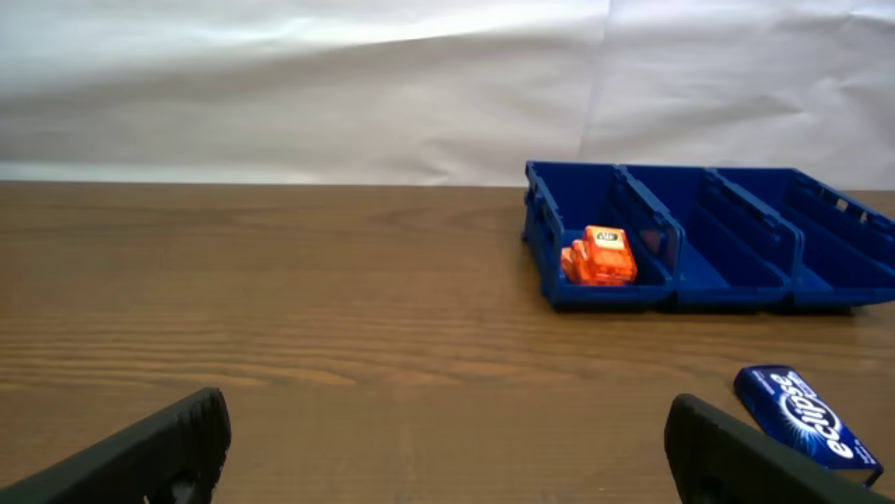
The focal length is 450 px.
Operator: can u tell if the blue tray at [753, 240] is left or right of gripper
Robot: Right
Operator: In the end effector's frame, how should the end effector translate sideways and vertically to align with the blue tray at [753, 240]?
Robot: Right 26.7 centimeters, down 9.8 centimeters
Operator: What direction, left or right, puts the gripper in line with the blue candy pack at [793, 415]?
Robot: Right
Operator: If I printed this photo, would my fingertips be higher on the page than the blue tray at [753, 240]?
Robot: No
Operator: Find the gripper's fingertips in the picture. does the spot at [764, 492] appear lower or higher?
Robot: Lower
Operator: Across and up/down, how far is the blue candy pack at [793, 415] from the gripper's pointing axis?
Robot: Right 20.8 centimeters, down 13.6 centimeters
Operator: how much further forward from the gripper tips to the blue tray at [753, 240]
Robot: Approx. 31.9 centimeters
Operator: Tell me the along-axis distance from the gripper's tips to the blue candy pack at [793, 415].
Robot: Approx. 14.3 centimeters
